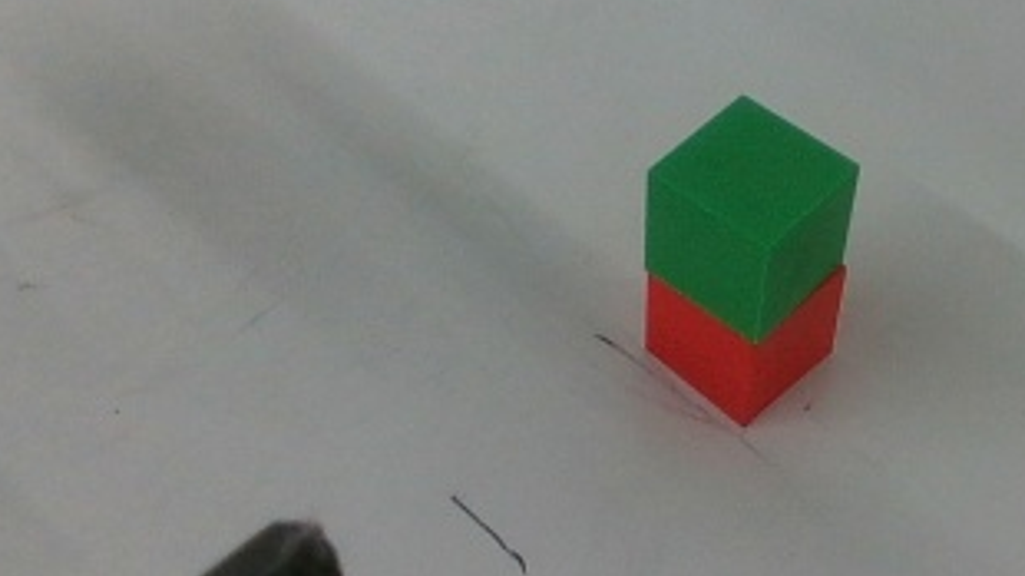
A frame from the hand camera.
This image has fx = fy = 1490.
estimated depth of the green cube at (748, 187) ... 47.1 cm.
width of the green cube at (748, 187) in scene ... 6.7 cm.
